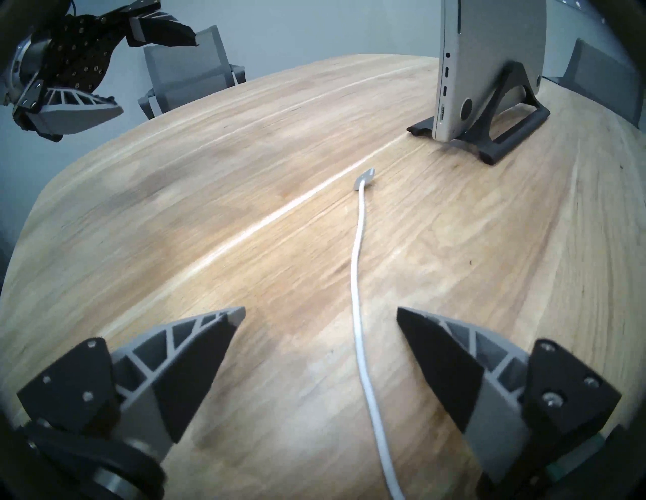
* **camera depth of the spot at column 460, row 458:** 7.5 centimetres
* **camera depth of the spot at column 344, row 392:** 9.9 centimetres
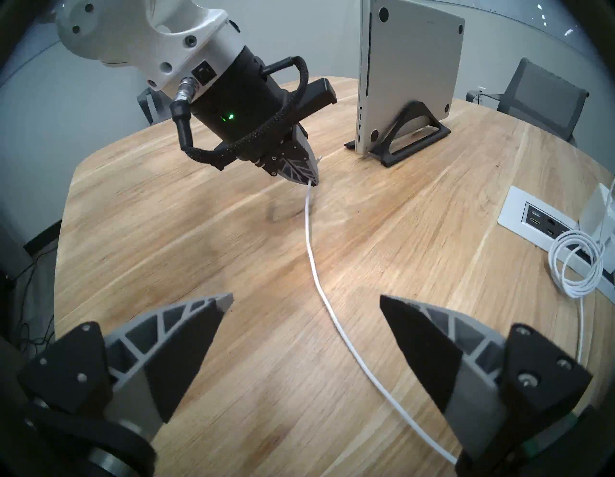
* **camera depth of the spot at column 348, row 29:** 191.0 centimetres
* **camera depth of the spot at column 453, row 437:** 12.6 centimetres
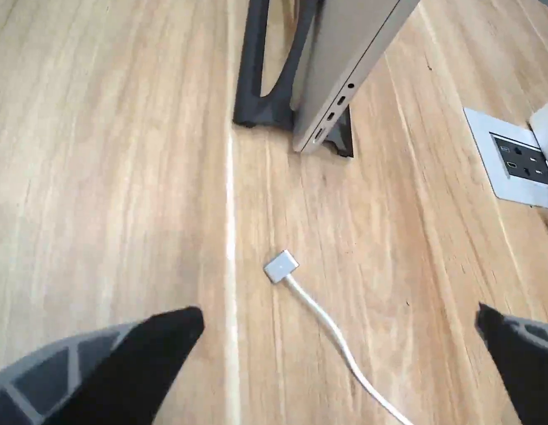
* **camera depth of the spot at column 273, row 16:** 37.5 centimetres
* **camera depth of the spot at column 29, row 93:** 24.9 centimetres
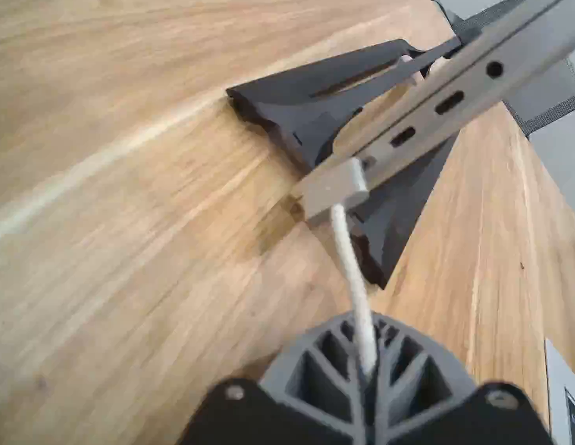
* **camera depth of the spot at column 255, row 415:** 6.5 centimetres
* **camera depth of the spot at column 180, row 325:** 10.1 centimetres
